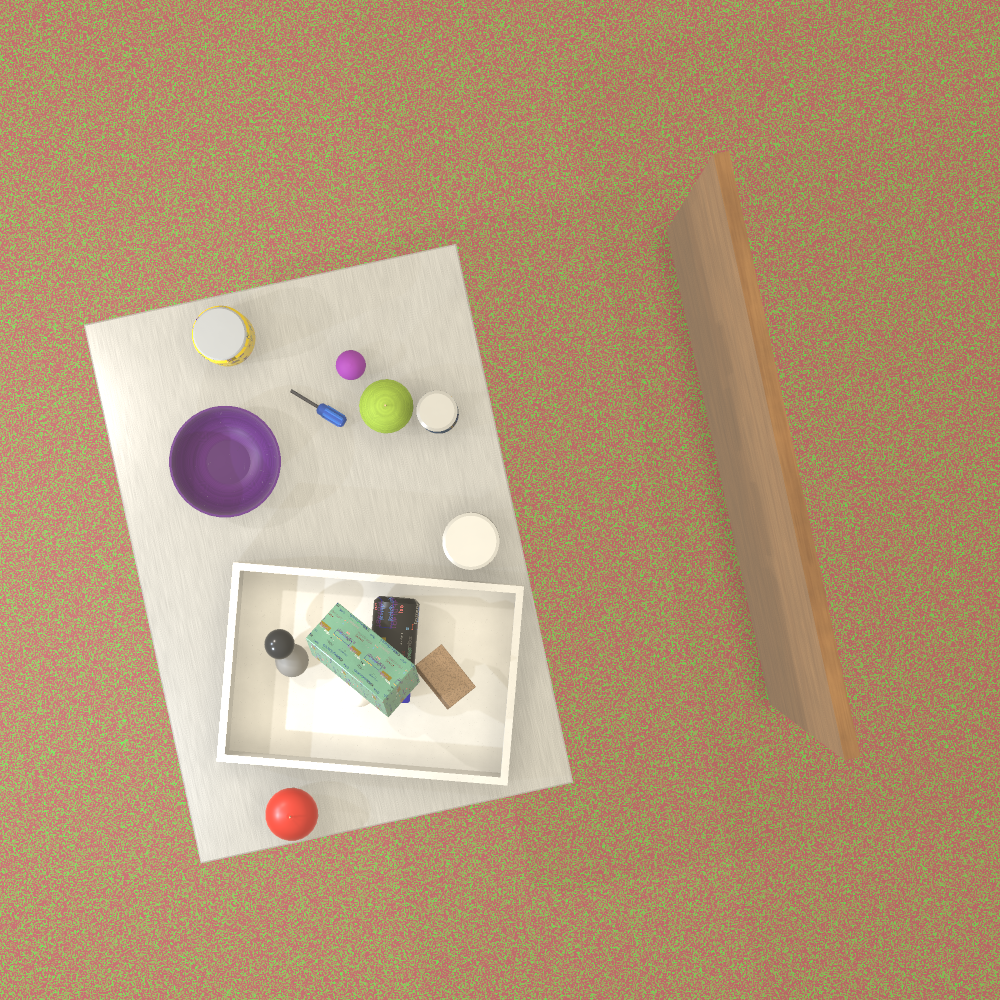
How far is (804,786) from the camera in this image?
16.896 feet

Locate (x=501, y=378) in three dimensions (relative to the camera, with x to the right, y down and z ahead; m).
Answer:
(0.002, -0.188, 5.150)

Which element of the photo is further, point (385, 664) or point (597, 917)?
point (597, 917)

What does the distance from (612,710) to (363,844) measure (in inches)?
17.22

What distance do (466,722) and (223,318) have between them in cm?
62.5

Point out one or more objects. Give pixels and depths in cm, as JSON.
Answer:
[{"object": "jar", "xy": [223, 336], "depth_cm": 427.8}, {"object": "screwdriver", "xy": [325, 411], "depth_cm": 439.1}]

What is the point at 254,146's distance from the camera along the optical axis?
515.0 centimetres

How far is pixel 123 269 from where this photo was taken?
16.898 ft

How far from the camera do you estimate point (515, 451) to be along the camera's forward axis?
16.897 ft

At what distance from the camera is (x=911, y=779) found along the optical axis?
515.0 centimetres

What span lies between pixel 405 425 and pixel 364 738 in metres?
0.418

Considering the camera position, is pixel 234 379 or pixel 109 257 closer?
pixel 234 379

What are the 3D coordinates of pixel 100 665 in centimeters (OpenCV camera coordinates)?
(-61.8, 25.6, 515.0)

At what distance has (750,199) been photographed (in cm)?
515.0

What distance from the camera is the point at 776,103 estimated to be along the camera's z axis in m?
5.150

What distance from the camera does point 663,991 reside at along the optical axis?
16.896ft

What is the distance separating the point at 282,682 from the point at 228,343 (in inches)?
18.28

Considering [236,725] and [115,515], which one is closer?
[236,725]
